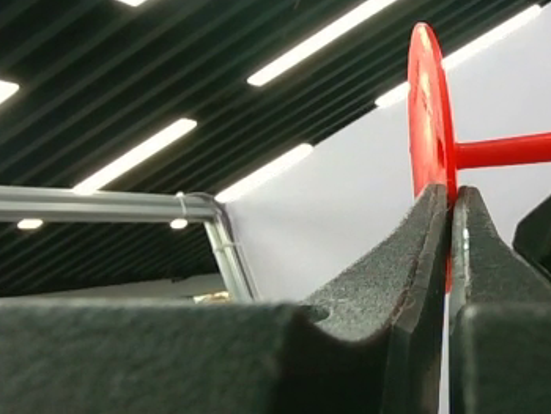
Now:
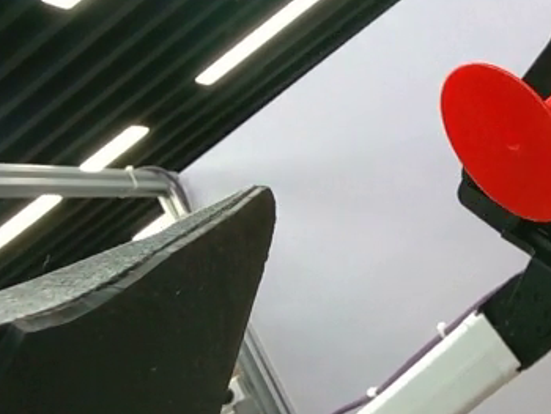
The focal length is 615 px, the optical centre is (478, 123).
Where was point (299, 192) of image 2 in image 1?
[343, 235]
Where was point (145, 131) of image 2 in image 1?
[193, 125]
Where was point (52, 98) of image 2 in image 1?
[111, 86]
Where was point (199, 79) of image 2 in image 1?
[250, 80]
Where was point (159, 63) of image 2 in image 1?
[215, 61]
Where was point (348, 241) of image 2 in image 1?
hidden
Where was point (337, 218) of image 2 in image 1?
hidden
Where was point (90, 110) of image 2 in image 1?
[145, 101]
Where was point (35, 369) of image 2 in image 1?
on the gripper
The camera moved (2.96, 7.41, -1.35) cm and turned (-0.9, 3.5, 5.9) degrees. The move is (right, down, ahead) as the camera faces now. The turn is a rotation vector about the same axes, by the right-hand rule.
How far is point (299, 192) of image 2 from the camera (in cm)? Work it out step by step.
Same point in image 1: (343, 235)
Lens distortion: small
With the camera's turn undone = (343, 235) rotated by (0.9, -3.5, -5.9) degrees = (316, 242)
Shift in y = 242 − 192 = 50 px
Pixels from centre = 242 − 123 = 119 px
Depth = (focal length × move down − pixels from centre × move ahead) / shift = (615 × 7.41 − 119 × (-1.35)) / 50 = (4557.15 − (-160.65)) / 50 = 4717.8 / 50 = 94.4 cm
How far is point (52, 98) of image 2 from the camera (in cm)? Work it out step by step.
Same point in image 1: (111, 86)
Lens distortion: too large to triangulate
Depth by eye ≈ 239.6 cm
